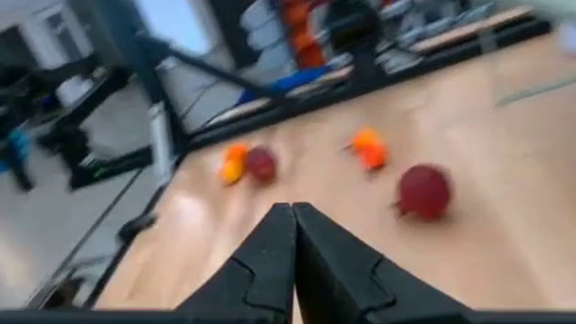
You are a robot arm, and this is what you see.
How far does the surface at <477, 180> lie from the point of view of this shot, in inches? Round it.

17 in

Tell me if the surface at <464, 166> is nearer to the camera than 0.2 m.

no

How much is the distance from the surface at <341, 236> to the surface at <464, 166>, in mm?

414 mm

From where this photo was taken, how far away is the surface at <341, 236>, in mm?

85 mm

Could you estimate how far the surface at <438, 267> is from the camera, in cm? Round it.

36 cm

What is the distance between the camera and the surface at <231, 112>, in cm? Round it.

90 cm

